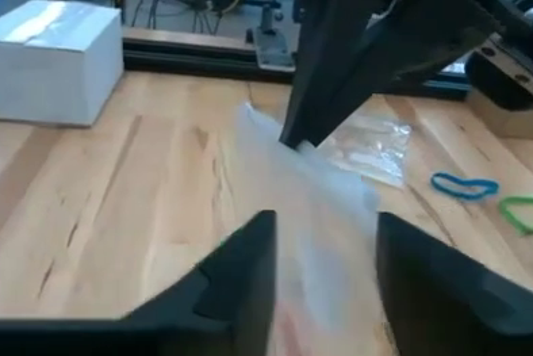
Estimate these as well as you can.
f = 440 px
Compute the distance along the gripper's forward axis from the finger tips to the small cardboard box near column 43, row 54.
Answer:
30.6 cm
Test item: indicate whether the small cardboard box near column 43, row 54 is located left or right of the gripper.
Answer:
Left
